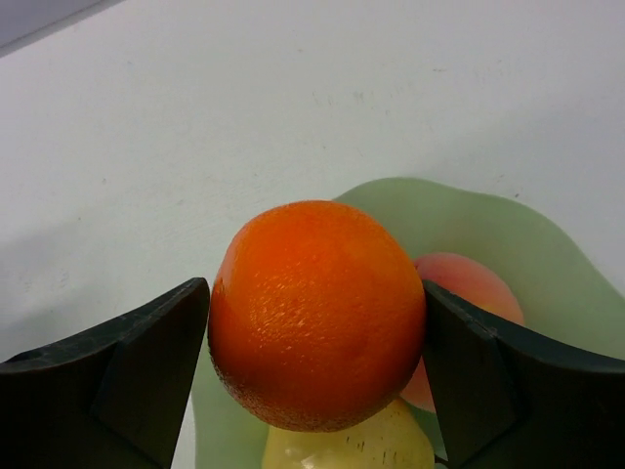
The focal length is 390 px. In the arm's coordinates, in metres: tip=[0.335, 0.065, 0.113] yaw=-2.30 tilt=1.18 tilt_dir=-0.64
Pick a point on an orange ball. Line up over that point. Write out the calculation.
Orange ball: pixel (317, 315)
Where the gripper would land: (309, 286)
Gap right in the image ≈ 0.012 m
Gap up in the image ≈ -0.015 m
Image right, in the arm's axes = (cos(yaw), sin(yaw)) = (cos(-2.30), sin(-2.30)) = (-0.666, -0.746)
Image up, in the arm's axes = (-sin(yaw), cos(yaw)) = (0.746, -0.666)
Move = gap right × image right + gap up × image up = 0.012 × (-0.666, -0.746) + (-0.015) × (0.746, -0.666) = (-0.019, 0.001) m
Goal = tip + move = (0.335, 0.065) + (-0.019, 0.001) = (0.316, 0.066) m
Distance to move = √((-0.019)² + 0.001²) = 0.019 m
Lined up before moving (within 0.02 m)? 0.019 < 0.02, so yes
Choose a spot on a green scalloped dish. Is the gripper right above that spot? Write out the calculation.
Green scalloped dish: pixel (569, 303)
Where the gripper would land: (309, 286)
Gap right in the image ≈ 0.115 m
Gap up in the image ≈ -0.001 m
Image right, in the arm's axes = (cos(yaw), sin(yaw)) = (cos(-2.30), sin(-2.30)) = (-0.666, -0.746)
Image up, in the arm's axes = (-sin(yaw), cos(yaw)) = (0.746, -0.666)
Move = gap right × image right + gap up × image up = 0.115 × (-0.666, -0.746) + (-0.001) × (0.746, -0.666) = (-0.077, -0.085) m
Goal = tip + move = (0.335, 0.065) + (-0.077, -0.085) = (0.258, -0.020) m
Distance to move = √((-0.077)² + (-0.085)²) = 0.115 m
Lined up (within 0.02 m)? 0.115 ≥ 0.02, so no
